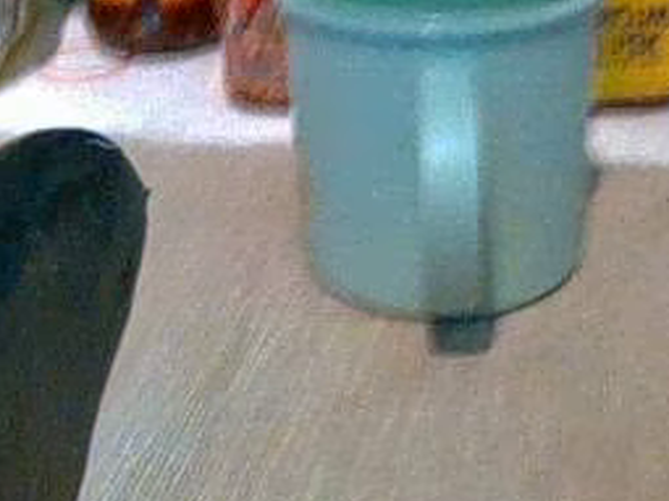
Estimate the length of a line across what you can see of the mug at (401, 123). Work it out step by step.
Actual span ≈ 7.3 cm
Opposite edges: (295, 123), (588, 123)
Span in pixels = 588 - 295 = 293 px
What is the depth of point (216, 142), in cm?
36.4
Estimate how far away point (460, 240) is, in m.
0.248
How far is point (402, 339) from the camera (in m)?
0.260
